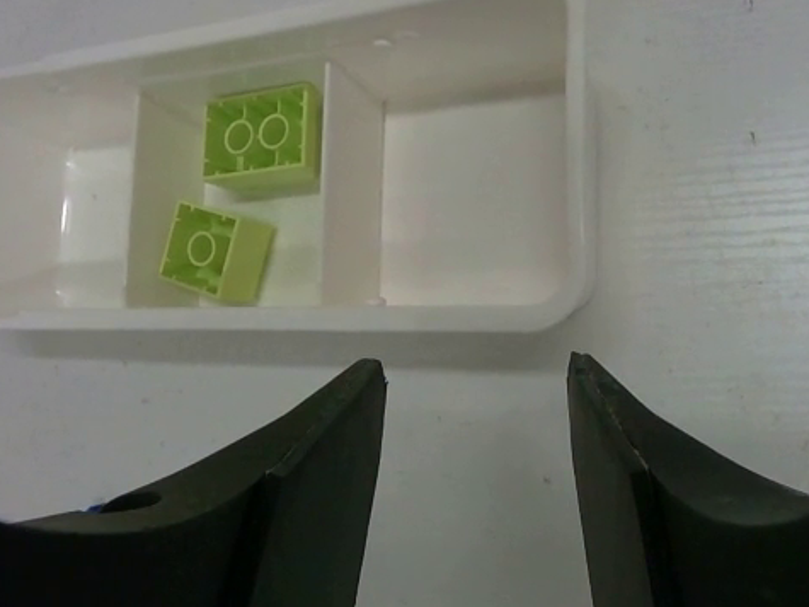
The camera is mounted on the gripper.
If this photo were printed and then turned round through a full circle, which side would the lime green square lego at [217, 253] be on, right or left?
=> left
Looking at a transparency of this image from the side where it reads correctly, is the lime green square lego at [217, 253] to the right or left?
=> left
